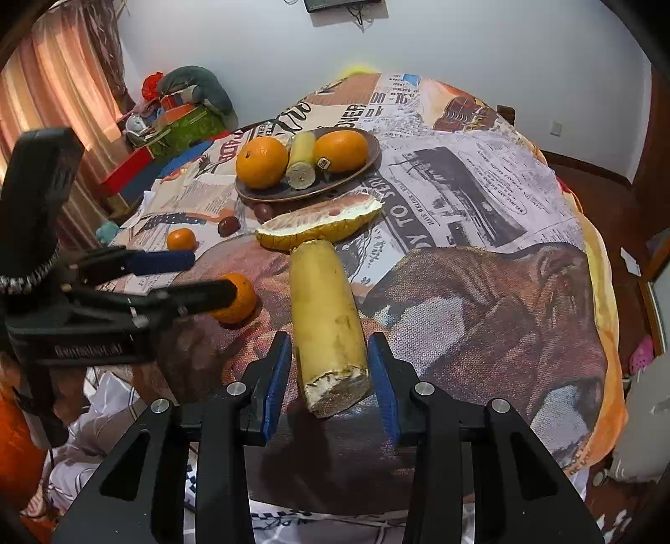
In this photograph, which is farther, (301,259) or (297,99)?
(297,99)

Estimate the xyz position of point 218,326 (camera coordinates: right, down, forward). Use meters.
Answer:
(-0.080, 0.036, 0.178)

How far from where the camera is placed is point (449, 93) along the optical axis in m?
0.46

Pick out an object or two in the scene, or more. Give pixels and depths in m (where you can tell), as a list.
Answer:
- pomelo wedge (323, 222): 0.205 m
- dark plate (373, 154): 0.277 m
- small mandarin (241, 299)

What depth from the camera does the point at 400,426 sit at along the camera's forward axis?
0.211 feet

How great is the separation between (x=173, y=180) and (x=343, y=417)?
21.46 inches

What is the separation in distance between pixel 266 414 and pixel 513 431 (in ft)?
0.25

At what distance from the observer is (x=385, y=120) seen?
42.6 cm

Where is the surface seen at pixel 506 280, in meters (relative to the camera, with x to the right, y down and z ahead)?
(0.142, 0.002, 0.171)

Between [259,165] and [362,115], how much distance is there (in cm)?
32.3

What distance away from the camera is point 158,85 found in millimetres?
1146

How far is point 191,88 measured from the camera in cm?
116.4

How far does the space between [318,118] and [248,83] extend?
1.30 meters

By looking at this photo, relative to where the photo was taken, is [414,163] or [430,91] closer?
[414,163]

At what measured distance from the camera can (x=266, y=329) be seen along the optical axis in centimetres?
16.8

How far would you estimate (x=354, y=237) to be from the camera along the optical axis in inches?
8.44

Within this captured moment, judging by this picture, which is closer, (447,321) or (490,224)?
(447,321)

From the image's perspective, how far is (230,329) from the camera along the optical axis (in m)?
0.17
